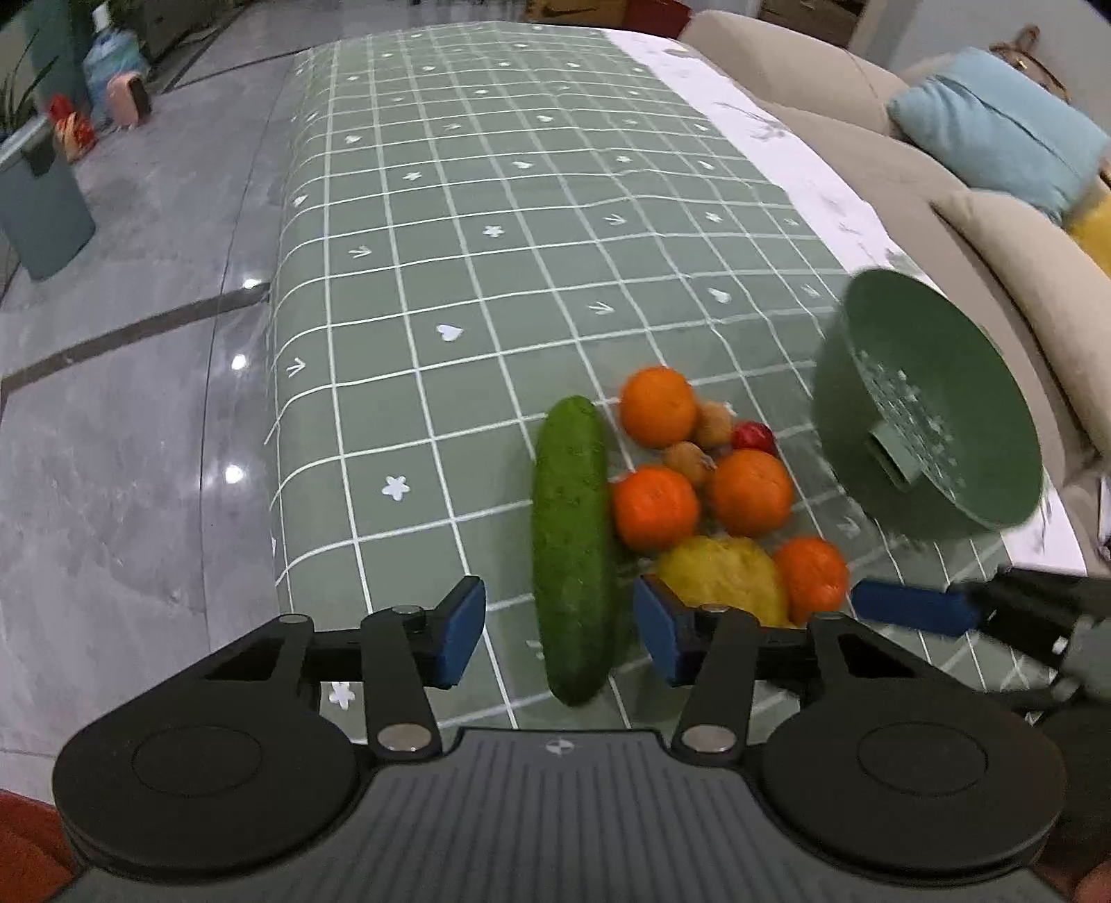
**Scanning the picture right to left like Arabic text, which would you reach first, the cucumber or the red fruit near (750, 434)?
A. the red fruit
B. the cucumber**
A

**If a vertical line is drawn on the image halfway between the green colander and the cucumber, is the green colander to its left or right?
A. right
B. left**
A

**A time-of-flight sensor at the camera times light round trips. Which gives the shorter round trip: the large yellow-green fruit near (730, 572) or the green colander?
A. the large yellow-green fruit
B. the green colander**
A

**If we want the red fruit near (750, 434) and the green colander less likely to touch, which way should the red fruit near (750, 434) be nudged sideways in the picture, right or left?
A. right
B. left**
B

**If a torch held at the camera lights two identical objects, which ends up lit more weakly, the cucumber or the green colander?
A. the cucumber
B. the green colander**
B

